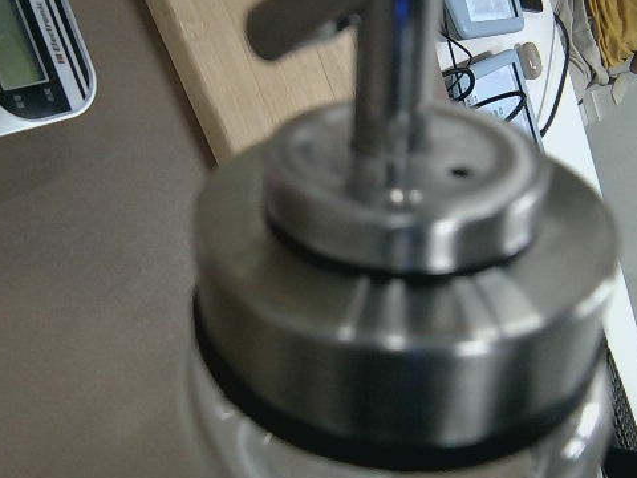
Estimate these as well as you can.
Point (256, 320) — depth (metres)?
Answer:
0.147 metres
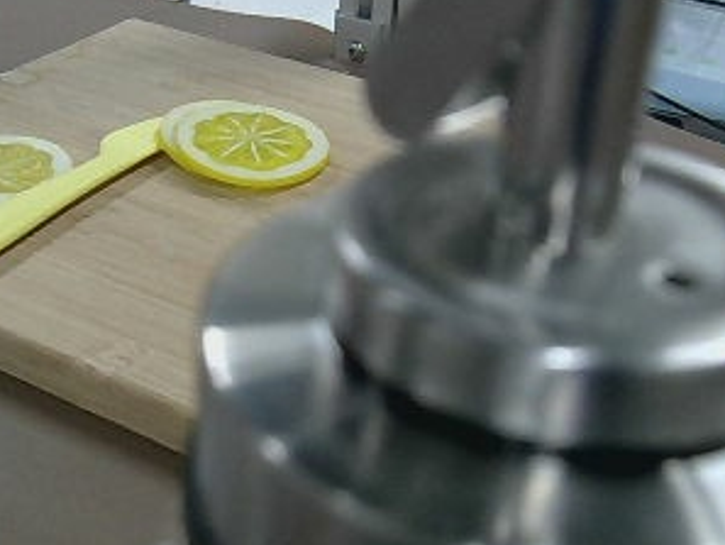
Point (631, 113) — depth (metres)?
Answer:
0.152 metres
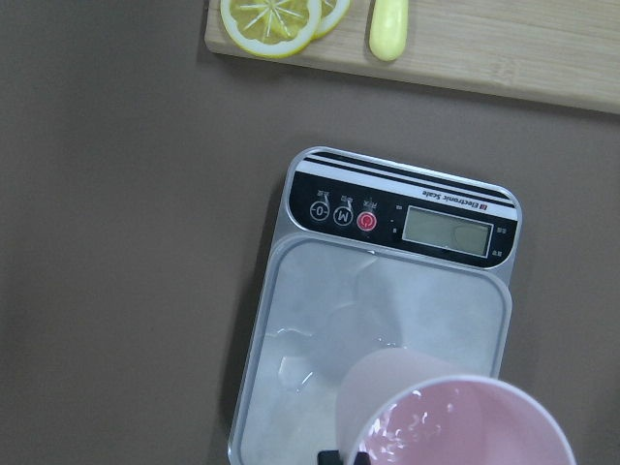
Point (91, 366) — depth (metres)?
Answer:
0.283 metres
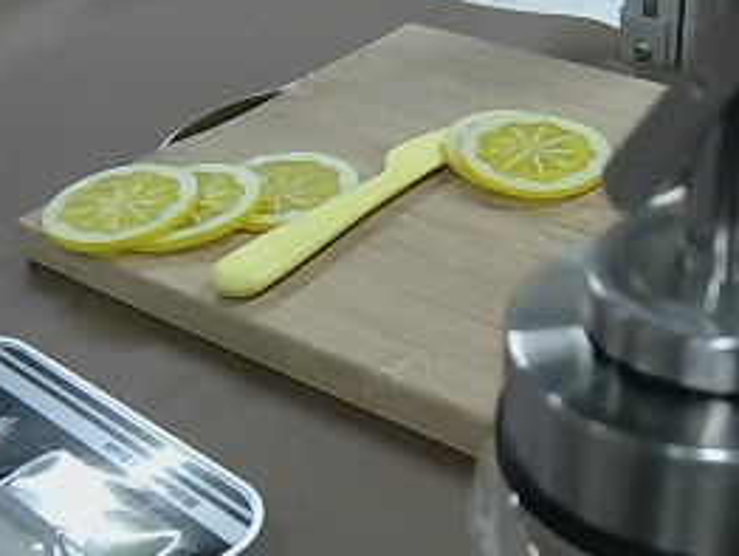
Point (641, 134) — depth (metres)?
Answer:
0.139 metres
